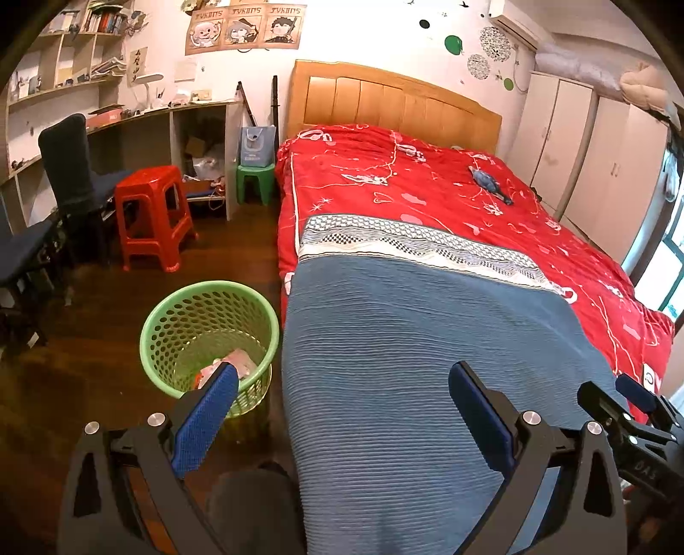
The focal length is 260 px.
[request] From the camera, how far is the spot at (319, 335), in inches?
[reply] Estimated at 13.4 inches.
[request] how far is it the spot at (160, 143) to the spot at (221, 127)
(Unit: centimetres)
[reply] About 45.5 centimetres apart.
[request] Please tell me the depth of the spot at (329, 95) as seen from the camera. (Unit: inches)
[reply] The camera is 55.9 inches from the spot at (329, 95).
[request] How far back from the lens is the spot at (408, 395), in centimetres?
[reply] The camera is 26.6 centimetres from the spot at (408, 395).
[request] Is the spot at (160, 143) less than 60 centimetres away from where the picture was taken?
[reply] No.
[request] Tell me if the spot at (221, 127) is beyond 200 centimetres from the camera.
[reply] No.
